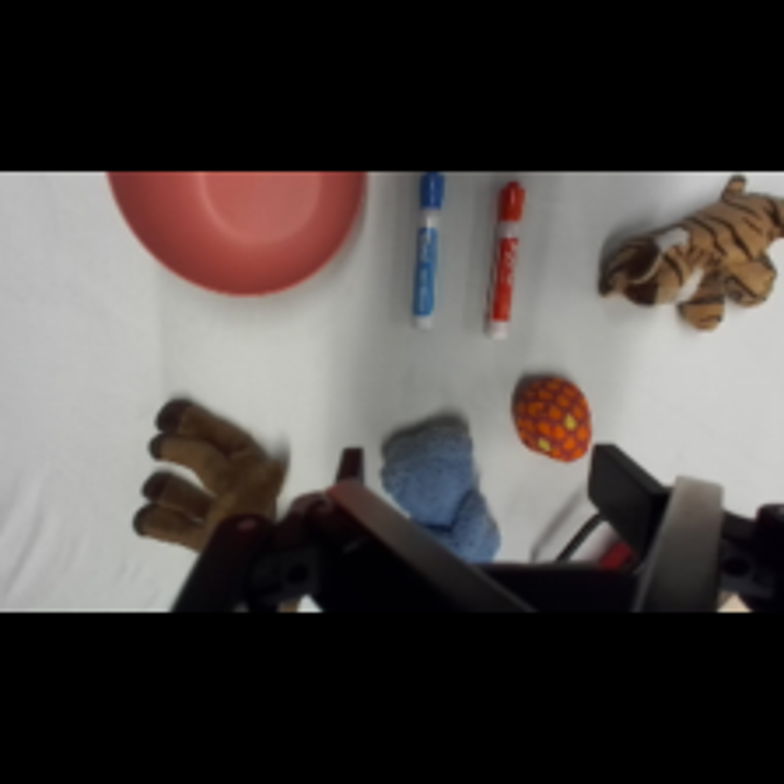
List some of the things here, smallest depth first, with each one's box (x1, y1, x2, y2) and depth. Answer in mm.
1. brown plush toy: [602, 175, 784, 329], 299 mm
2. blue marker: [413, 172, 444, 329], 325 mm
3. red marker: [486, 182, 525, 340], 328 mm
4. orange spotted ball: [514, 378, 592, 462], 337 mm
5. red bowl: [108, 172, 368, 298], 343 mm
6. blue plush toy: [382, 420, 500, 564], 348 mm
7. brown plush toy: [133, 402, 284, 553], 354 mm

